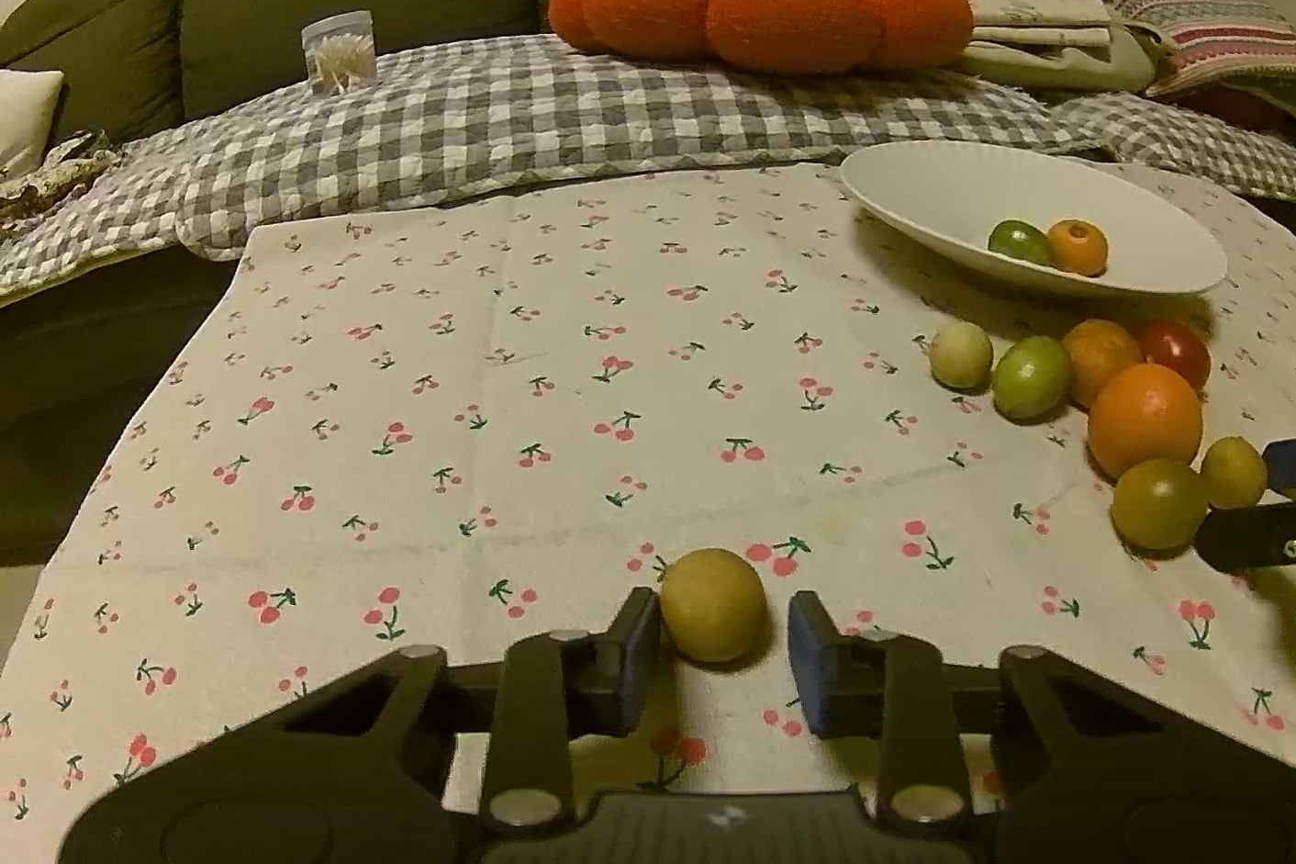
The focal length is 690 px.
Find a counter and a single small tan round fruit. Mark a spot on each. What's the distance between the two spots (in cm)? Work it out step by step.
Counter: pixel (552, 379), depth ≈ 25.1 cm
Single small tan round fruit: pixel (714, 604), depth ≈ 14.9 cm
Difference across the image ≈ 8.7 cm
Depth difference = 25.1 - 14.9 = 10.2 cm
Straight-line distance = sqrt(difference across the image^2 + depth difference^2) = sqrt(8.7^2 + 10.2^2) = 13.4 cm
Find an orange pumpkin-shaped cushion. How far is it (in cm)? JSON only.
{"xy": [763, 7], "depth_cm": 39.5}
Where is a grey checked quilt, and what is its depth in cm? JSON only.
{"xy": [552, 113], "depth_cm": 40.6}
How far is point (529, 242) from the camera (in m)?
0.351
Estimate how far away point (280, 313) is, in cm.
30.2
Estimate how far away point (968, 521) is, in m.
0.192
